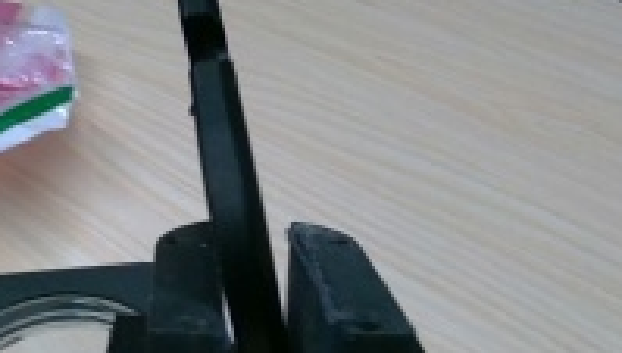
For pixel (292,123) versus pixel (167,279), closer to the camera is pixel (167,279).
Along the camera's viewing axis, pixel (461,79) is 406 mm out.
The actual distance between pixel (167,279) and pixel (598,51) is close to 409 mm.
